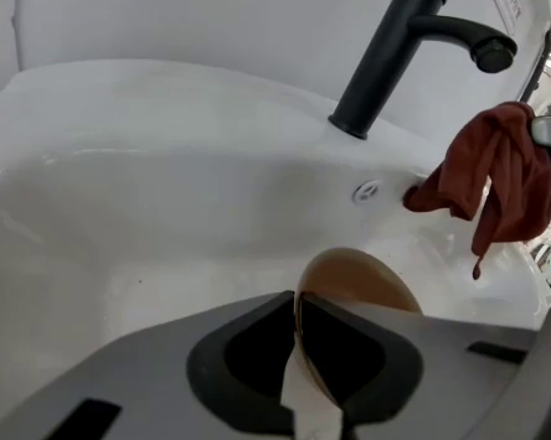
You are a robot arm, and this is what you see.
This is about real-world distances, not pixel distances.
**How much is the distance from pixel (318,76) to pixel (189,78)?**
Around 16.1 cm.

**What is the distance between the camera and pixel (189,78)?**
Around 13.9 cm.

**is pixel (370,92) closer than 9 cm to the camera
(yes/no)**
No.

